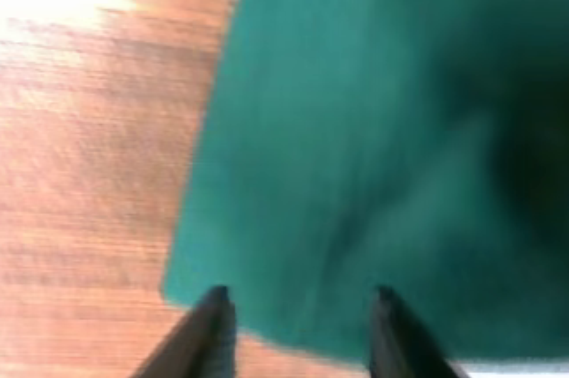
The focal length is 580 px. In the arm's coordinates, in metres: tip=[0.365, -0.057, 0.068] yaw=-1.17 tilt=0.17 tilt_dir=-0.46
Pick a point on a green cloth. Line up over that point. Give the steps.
Green cloth: pixel (539, 124)
Spot straight below the gripper: (269, 142)
Error right in the image ≈ 0.080 m
Error up in the image ≈ 0.003 m
Image right, in the arm's axes = (cos(yaw), sin(yaw)) = (cos(-1.17), sin(-1.17)) = (0.390, -0.921)
Image up, in the arm's axes = (-sin(yaw), cos(yaw)) = (0.921, 0.390)
Move = error right × image right + error up × image up = 0.080 × (0.390, -0.921) + 0.003 × (0.921, 0.390) = (0.034, -0.073) m
Target = tip + move = (0.365, -0.057) + (0.034, -0.073) = (0.399, -0.130) m
Distance to move = √(0.034² + (-0.073)²) = 0.081 m
Lined up before moving (within 0.02 m)? 0.081 ≥ 0.02, so no
